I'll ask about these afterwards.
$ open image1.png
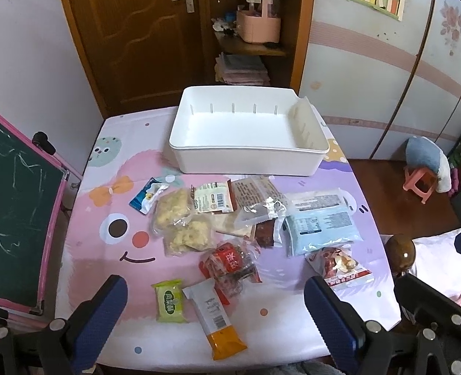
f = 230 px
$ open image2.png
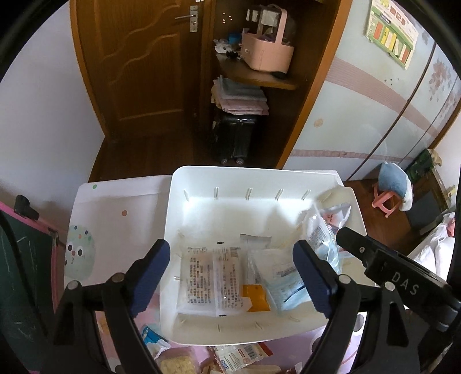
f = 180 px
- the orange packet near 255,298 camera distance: 9.1 inches
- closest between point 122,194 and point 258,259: point 258,259
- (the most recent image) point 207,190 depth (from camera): 12.4 inches
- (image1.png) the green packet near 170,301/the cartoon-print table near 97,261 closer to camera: the green packet
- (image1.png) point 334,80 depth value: 38.6 inches
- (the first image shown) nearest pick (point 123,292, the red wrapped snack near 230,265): point 123,292
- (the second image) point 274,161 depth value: 37.4 inches
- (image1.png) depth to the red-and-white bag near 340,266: 11.9 inches
